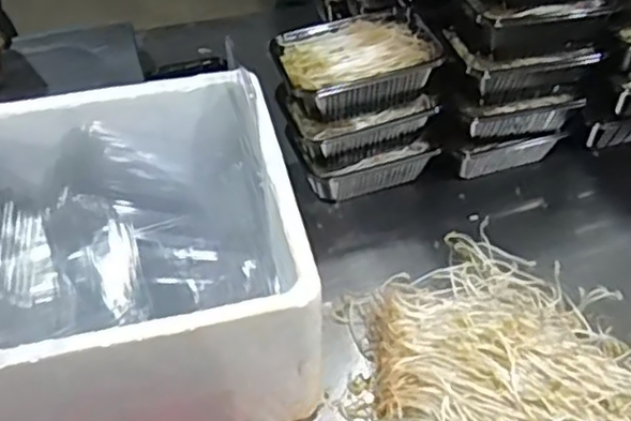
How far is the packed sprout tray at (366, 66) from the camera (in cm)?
83.6
